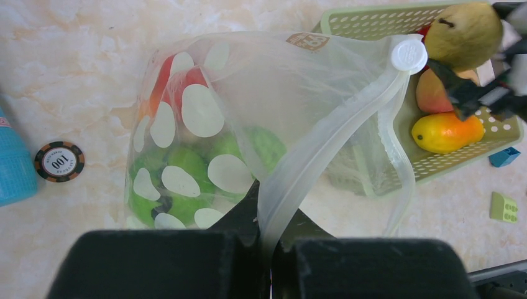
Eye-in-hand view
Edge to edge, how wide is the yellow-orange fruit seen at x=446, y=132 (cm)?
5.6 centimetres
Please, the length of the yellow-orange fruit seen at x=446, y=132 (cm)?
10.6 centimetres
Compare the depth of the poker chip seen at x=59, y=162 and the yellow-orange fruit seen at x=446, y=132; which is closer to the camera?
the poker chip
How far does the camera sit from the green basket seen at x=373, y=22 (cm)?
33.5 centimetres
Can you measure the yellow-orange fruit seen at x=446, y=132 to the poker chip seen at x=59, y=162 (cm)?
46.5 centimetres
